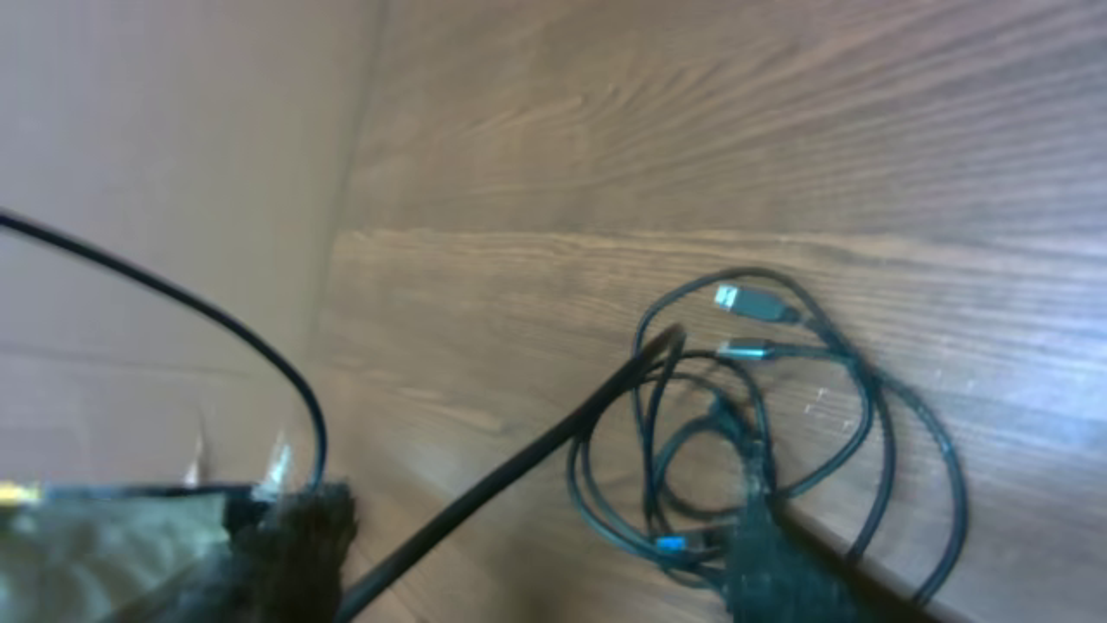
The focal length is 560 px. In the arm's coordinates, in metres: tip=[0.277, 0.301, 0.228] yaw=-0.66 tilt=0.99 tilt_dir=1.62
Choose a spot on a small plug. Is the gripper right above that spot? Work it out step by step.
Small plug: at (755, 303)
Where the gripper would land: (912, 479)
Offset right in the picture: about -0.065 m
Offset up in the picture: about 0.095 m
Picture right, in the arm's axes = (cos(yaw), sin(yaw)) = (cos(-0.66), sin(-0.66)) = (0.790, -0.613)
Picture up, in the arm's axes = (-sin(yaw), cos(yaw)) = (0.613, 0.790)
Move = offset right * picture right + offset up * picture up = -0.065 * (0.790, -0.613) + 0.095 * (0.613, 0.790) = (0.007, 0.115) m
Target = tip + move = (0.277, 0.301) + (0.007, 0.115) = (0.284, 0.416) m
Length of the move = sqrt(0.007^2 + 0.115^2) = 0.115 m
Lined up (within 0.02 m)? 0.115 >= 0.02, so no
